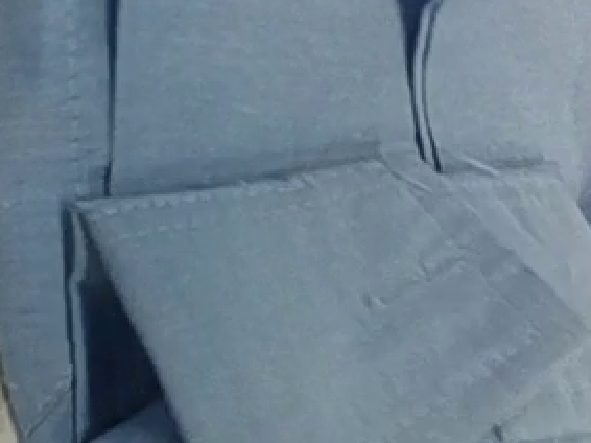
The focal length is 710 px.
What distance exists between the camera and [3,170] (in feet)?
0.335

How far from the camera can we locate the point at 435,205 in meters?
0.119

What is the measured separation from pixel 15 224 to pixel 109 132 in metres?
0.021

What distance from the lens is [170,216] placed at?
103 millimetres

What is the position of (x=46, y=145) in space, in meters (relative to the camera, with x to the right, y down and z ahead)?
(-0.038, -0.012, 0.104)

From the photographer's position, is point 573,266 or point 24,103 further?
point 573,266

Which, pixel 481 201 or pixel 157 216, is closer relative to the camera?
pixel 157 216

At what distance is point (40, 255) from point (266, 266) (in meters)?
0.035

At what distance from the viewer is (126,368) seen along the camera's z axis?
113mm

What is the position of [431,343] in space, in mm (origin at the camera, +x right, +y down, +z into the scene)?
(21, 19, 107)

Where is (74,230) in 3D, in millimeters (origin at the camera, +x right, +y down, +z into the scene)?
(-34, 2, 105)

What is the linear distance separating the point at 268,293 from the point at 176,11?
49 millimetres

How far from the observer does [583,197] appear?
0.180 metres

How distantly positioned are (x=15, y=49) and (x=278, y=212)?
48 millimetres

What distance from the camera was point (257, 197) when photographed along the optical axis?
4.23 inches

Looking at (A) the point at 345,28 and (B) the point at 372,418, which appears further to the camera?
(A) the point at 345,28

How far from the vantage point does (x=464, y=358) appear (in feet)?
0.354

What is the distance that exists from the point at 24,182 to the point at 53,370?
30 mm

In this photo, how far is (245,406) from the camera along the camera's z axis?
0.094 m

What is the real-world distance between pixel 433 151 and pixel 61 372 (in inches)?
3.27

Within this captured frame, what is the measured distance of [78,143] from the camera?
106mm
